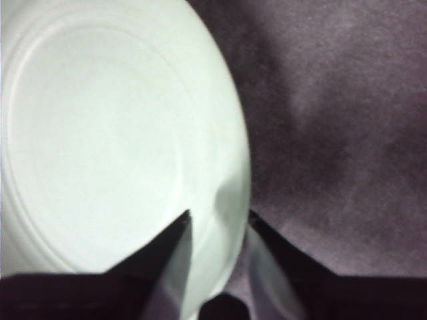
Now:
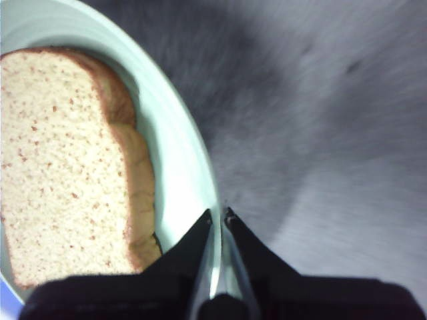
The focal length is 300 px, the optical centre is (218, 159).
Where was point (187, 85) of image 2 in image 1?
[252, 97]
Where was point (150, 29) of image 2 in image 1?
[213, 15]
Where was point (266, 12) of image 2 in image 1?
[387, 11]
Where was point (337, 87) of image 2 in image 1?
out of view
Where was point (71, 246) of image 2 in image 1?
hidden
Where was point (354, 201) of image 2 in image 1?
out of view
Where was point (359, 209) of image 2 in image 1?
out of view
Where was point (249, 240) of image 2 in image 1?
on the gripper
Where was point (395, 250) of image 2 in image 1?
out of view
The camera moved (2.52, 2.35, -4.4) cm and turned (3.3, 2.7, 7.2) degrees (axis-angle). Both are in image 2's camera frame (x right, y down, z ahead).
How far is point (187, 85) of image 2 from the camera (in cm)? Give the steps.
Match in image 1: (252, 97)
Lens distortion: small
With the camera's turn undone = (252, 97) rotated by (-3.3, -2.7, -7.2) degrees = (231, 112)
Shift in x = 231 - 187 = 44 px
Pixels from centre = 231 - 218 = 13 px
Depth = (focal length · move right - pixels from centre · move ahead) / shift = (300 · 2.52 - 13 · (-4.4)) / 44 = (756 - (-57.2)) / 44 = 813.2 / 44 = 18.5 cm
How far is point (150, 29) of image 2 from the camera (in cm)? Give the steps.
Match in image 1: (213, 15)
Lens distortion: small
With the camera's turn undone = (213, 15) rotated by (-3.3, -2.7, -7.2) degrees = (183, 38)
Shift in x = 183 - 150 = 33 px
Pixels from centre = 183 - 218 = -35 px
Depth = (focal length · move right - pixels from centre · move ahead) / shift = (300 · 2.52 - (-35) · (-4.4)) / 33 = (756 - 154) / 33 = 602 / 33 = 18.2 cm
